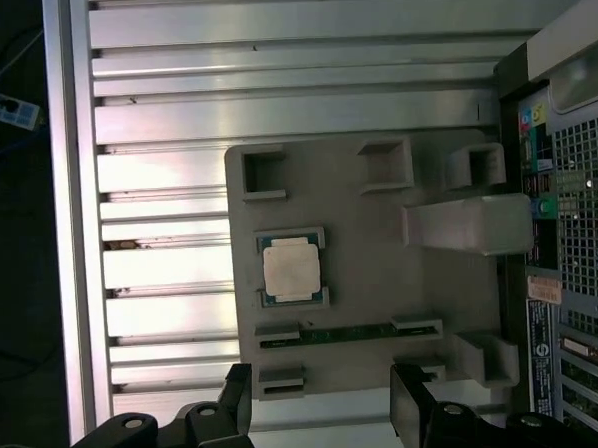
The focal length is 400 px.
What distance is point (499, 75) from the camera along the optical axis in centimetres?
31.5

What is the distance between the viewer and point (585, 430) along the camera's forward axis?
0.287 m

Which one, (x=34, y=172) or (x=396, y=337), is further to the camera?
(x=34, y=172)

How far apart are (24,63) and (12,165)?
300mm

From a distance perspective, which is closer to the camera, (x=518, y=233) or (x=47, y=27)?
(x=518, y=233)

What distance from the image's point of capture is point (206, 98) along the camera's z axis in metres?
0.328

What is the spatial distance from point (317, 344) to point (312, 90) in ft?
0.688

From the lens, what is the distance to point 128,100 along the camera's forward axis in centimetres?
32.8

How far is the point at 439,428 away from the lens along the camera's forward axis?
0.100 m

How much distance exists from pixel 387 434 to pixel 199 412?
0.276 meters

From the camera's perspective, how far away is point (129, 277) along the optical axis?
0.326 metres

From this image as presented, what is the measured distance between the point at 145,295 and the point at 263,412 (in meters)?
0.139

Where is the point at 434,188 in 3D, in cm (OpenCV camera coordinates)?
(11.1, -2.9, 32.6)

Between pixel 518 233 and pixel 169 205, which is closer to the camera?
pixel 518 233

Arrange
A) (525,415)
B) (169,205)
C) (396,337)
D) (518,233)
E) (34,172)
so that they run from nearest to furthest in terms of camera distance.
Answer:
(525,415) → (518,233) → (396,337) → (169,205) → (34,172)

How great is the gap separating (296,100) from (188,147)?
0.097 metres

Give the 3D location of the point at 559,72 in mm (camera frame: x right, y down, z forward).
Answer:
(176, -102, 266)

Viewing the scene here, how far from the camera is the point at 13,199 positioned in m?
1.120

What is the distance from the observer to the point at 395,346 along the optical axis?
0.325 meters

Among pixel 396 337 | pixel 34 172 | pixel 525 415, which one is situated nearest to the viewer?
pixel 525 415

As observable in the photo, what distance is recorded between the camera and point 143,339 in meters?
0.327

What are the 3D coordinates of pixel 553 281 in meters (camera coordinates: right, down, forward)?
(0.184, 0.042, 0.284)

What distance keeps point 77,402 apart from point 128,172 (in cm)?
19.4
